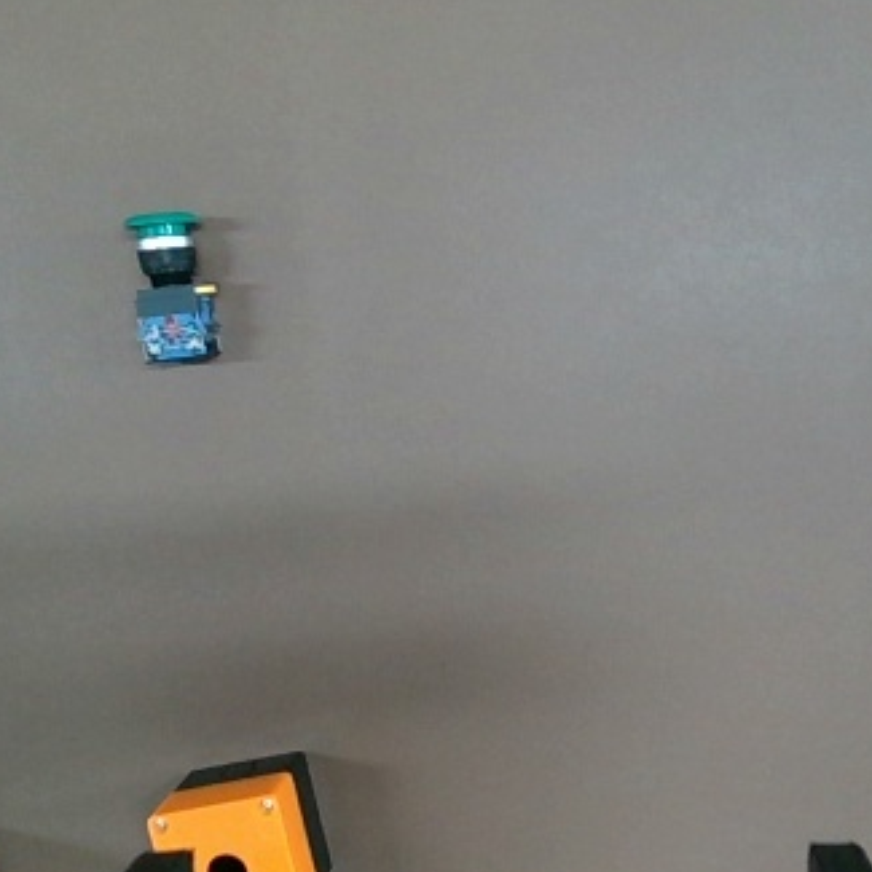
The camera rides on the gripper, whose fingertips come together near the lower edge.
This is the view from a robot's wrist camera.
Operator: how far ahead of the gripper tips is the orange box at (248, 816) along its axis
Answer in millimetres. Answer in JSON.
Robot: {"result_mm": 376}
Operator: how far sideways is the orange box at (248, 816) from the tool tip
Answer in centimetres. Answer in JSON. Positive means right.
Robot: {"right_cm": -15.9}
